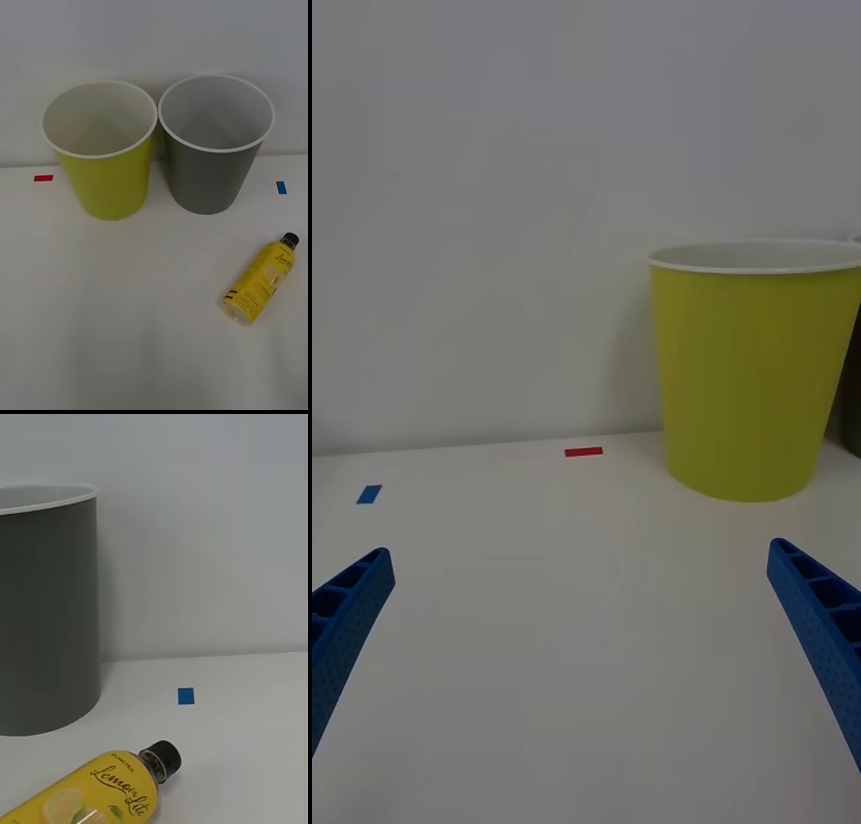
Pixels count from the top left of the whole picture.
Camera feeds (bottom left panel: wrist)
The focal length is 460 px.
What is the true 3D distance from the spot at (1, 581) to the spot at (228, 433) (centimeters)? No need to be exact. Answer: It's about 31 centimeters.
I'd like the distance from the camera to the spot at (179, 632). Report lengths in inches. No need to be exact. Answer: Estimated at 25 inches.
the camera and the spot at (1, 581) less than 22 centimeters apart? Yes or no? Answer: No.
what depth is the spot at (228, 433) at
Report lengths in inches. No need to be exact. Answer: It's roughly 21 inches from the lens.
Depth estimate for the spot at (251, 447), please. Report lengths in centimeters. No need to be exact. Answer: 55 centimeters or so.
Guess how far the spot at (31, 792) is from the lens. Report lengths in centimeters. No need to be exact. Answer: 39 centimeters from the camera.
